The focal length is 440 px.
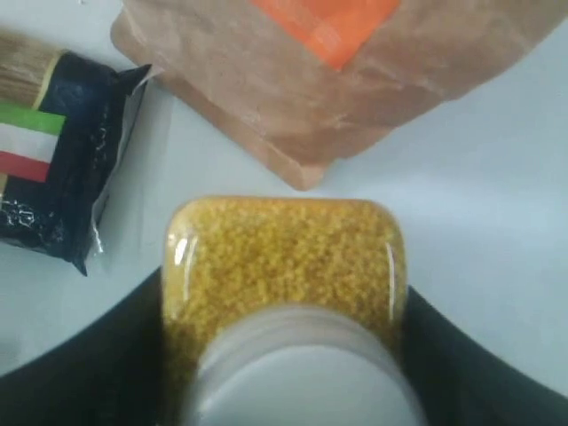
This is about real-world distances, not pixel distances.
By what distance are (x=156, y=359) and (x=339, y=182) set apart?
0.179 m

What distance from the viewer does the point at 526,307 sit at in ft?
0.831

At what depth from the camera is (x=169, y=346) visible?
8.0cm

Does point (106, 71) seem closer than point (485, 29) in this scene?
No

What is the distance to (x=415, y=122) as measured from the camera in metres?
0.251

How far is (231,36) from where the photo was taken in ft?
0.498

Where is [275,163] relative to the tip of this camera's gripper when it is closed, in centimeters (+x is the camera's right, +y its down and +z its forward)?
(-0.5, -5.0, 11.7)

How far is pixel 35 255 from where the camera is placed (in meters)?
0.222

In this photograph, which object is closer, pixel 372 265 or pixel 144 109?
pixel 372 265

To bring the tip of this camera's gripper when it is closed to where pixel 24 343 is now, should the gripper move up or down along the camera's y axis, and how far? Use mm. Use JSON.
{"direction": "down", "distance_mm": 40}

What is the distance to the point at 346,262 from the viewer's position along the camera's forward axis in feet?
0.294

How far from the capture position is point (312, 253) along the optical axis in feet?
0.291

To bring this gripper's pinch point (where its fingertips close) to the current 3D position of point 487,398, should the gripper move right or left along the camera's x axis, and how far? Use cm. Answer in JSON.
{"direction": "right", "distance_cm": 2.8}

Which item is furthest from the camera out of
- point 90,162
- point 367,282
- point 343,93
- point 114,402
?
point 90,162

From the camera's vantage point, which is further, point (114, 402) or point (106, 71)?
point (106, 71)

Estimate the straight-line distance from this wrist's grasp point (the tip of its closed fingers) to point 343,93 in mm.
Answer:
71

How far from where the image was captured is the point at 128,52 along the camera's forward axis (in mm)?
236

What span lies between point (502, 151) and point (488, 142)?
1.0 cm

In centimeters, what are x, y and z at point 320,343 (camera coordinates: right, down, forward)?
(0.6, 2.5, 7.2)

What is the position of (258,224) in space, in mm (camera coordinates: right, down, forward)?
(-5, 6, 89)

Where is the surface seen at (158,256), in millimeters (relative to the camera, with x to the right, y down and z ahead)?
(-67, 33, 235)

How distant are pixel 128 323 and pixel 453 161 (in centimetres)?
21.7

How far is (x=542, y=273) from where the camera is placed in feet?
0.840

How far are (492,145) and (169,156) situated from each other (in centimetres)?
18.5

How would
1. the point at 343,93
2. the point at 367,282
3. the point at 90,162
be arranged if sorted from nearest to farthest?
the point at 367,282, the point at 343,93, the point at 90,162

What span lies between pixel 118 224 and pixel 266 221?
170mm
